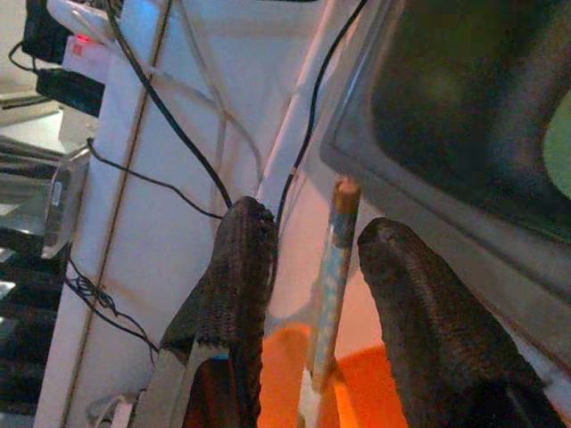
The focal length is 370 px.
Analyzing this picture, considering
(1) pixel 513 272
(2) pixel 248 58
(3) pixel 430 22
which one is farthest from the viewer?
(2) pixel 248 58

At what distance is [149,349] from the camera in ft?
1.78

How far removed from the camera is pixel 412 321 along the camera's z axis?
0.07 m

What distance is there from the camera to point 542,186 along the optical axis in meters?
0.31

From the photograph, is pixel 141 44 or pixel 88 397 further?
pixel 88 397

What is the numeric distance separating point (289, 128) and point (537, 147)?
0.26m

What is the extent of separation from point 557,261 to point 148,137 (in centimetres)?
39.2

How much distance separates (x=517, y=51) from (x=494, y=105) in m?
0.06

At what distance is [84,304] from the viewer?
478 millimetres

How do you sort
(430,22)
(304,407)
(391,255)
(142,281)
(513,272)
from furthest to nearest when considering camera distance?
(142,281) → (430,22) → (513,272) → (304,407) → (391,255)

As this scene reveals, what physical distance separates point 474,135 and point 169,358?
359mm

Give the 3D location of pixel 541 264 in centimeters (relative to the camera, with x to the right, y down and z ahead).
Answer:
(10.3, 1.8, 14.6)

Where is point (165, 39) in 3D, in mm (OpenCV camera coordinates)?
(-125, -186, 371)

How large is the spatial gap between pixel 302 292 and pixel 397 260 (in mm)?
284

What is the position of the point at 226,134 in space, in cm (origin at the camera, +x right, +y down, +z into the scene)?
(-7.2, -10.1, 42.8)

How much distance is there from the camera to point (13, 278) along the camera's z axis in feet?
1.71

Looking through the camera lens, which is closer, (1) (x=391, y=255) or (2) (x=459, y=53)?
(1) (x=391, y=255)

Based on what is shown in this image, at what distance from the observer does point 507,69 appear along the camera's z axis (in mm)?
353

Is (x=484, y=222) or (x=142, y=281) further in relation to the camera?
(x=142, y=281)

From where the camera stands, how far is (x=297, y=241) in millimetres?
399

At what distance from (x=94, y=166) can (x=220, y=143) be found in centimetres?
14.5

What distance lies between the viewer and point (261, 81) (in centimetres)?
41.9

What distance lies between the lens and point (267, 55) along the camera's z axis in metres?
0.41
